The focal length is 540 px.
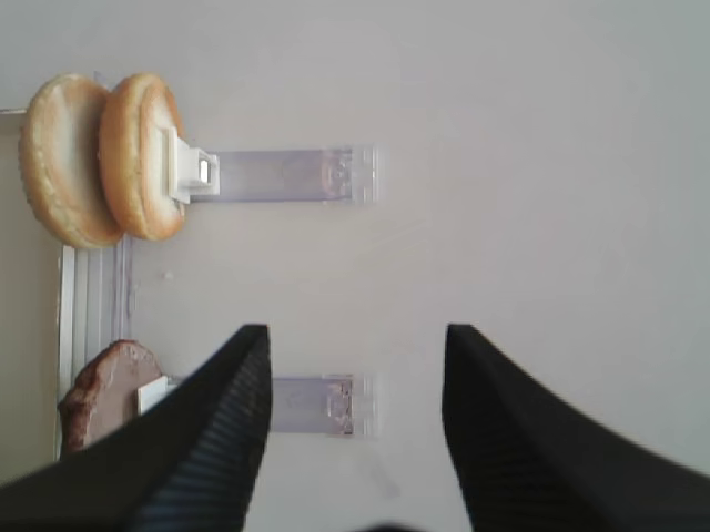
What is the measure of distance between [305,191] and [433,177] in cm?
8.3

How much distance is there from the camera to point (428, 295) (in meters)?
0.345

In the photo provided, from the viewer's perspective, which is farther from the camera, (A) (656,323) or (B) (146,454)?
(A) (656,323)

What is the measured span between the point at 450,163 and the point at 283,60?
13.0 cm

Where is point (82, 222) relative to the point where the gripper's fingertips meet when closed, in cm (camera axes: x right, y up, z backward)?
(-13.9, 3.9, -15.5)

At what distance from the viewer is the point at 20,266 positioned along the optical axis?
364 millimetres

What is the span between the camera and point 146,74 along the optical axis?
291 mm

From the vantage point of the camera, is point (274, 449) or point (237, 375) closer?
point (237, 375)

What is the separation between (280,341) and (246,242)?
0.225 ft

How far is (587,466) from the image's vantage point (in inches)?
2.61

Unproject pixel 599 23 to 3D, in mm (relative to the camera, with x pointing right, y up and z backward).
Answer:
(152, 142, -344)

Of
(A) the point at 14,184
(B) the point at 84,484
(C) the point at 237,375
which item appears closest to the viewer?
(B) the point at 84,484

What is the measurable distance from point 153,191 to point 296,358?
0.449ft

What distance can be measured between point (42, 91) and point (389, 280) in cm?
21.4

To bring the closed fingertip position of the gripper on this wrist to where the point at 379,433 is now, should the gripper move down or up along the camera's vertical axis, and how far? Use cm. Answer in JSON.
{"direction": "down", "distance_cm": 9.2}

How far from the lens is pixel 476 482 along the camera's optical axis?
100mm

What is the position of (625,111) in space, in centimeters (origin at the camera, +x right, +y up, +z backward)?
(16.6, 8.6, -34.0)

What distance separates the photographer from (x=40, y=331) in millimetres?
361

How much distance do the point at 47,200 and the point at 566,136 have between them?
0.294 m

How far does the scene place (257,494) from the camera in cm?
34.7

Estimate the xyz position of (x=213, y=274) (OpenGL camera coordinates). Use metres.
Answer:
(-0.095, -0.016, -0.355)

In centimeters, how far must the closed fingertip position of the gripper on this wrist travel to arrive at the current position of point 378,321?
22.5

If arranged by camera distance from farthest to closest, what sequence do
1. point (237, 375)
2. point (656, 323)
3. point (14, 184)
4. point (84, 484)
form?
point (14, 184) > point (656, 323) > point (237, 375) > point (84, 484)

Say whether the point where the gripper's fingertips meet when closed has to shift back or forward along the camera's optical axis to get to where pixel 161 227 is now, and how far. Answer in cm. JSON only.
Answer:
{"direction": "forward", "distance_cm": 17.8}

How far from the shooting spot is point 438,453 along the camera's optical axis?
0.341m

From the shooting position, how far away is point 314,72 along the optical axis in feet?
1.170
